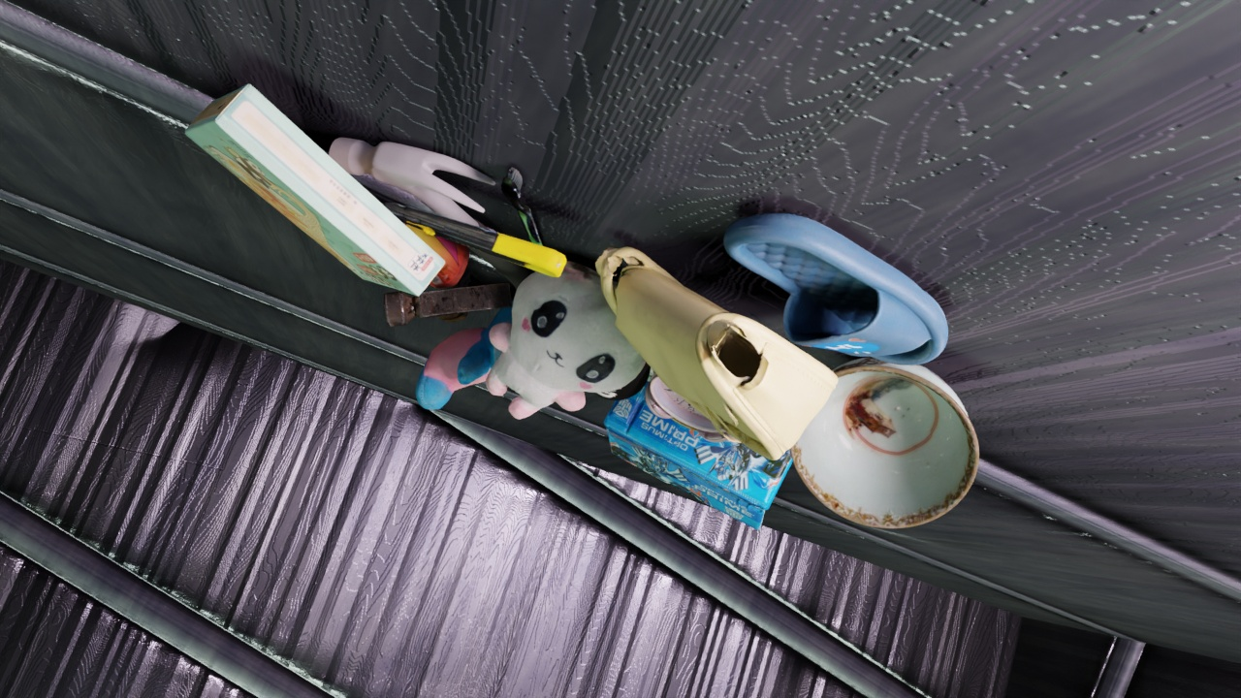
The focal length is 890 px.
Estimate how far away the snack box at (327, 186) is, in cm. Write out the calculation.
Edge pixels: (210, 104), (430, 284)
Real size parallel to the image plane ≈ 22.9 cm
Size in the image = √((430 - 210)² + (284 - 104)²) = 284 px
Distance = focal length × real size / size in the image = 890 × 22.9 / 284 = 71.8 cm
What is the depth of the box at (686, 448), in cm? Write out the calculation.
Edge pixels: (609, 410), (776, 493)
Real size parallel to the image plane ≈ 25.2 cm
Size in the image = √((776 - 609)² + (493 - 410)²) = 186 px
Distance = focal length × real size / size in the image = 890 × 25.2 / 186 = 120.6 cm
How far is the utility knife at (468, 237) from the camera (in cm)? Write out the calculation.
Edge pixels: (387, 207), (565, 266)
Real size parallel to the image plane ≈ 15.3 cm
Size in the image = √((565 - 387)² + (266 - 207)²) = 188 px
Distance = focal length × real size / size in the image = 890 × 15.3 / 188 = 72.4 cm
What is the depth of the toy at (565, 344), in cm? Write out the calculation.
Edge pixels: (490, 370), (646, 370)
Real size parallel to the image plane ≈ 14.9 cm
Size in the image = 646 - 490 = 156 px
Distance = focal length × real size / size in the image = 890 × 14.9 / 156 = 85.0 cm
